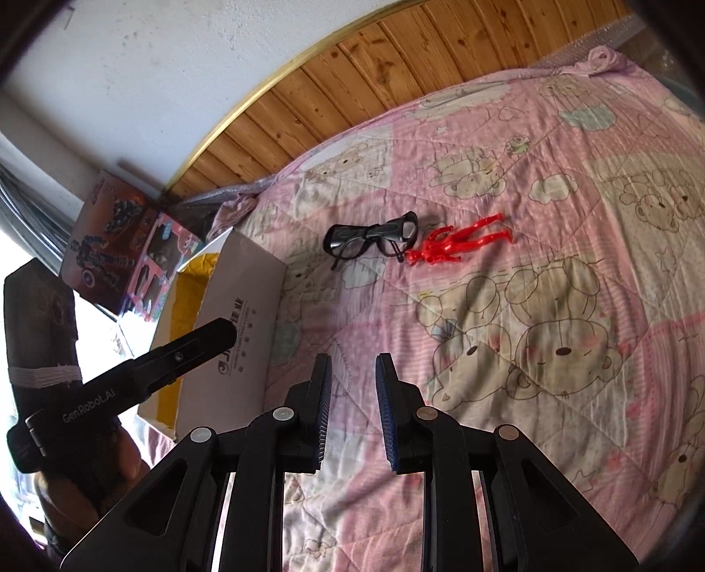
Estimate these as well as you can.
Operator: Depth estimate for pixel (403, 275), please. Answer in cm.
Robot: I'd estimate 30.6 cm.
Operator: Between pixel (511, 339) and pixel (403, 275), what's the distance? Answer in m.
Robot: Roughly 0.143 m.
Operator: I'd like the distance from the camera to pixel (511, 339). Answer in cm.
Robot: Looks like 20.1 cm.
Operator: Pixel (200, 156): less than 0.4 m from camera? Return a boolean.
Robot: false
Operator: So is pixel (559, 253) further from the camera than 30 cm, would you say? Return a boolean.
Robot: false
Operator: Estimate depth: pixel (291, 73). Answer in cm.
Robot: The depth is 42.3 cm.
